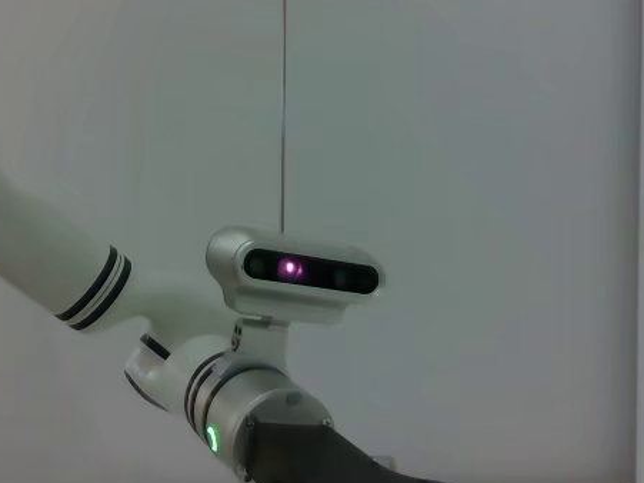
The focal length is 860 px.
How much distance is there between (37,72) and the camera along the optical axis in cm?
79.2

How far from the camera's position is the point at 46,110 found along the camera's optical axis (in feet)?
2.614

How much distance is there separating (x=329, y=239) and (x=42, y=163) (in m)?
0.283

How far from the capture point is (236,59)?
0.821m

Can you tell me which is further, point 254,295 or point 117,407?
point 117,407

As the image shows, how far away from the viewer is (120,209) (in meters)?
0.820

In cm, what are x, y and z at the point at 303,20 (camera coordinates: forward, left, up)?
(82.7, 1.8, 21.1)

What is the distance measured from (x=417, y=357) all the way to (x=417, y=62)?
29.6 cm

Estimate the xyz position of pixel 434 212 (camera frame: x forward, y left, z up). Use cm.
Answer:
(87.1, -11.3, 2.9)

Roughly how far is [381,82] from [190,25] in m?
0.191

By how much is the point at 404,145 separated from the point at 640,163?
0.794 feet

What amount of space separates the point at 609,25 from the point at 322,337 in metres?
0.422

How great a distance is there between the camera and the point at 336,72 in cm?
83.8

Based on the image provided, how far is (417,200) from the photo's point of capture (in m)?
0.867

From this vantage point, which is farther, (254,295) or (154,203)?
(154,203)

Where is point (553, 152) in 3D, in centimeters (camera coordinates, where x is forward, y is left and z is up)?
(88.4, -23.2, 9.0)

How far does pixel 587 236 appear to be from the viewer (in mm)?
899

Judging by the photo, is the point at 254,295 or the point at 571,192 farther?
the point at 571,192

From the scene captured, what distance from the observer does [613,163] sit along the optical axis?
0.895 m

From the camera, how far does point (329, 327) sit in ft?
2.847

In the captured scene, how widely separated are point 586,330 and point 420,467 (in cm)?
22.2
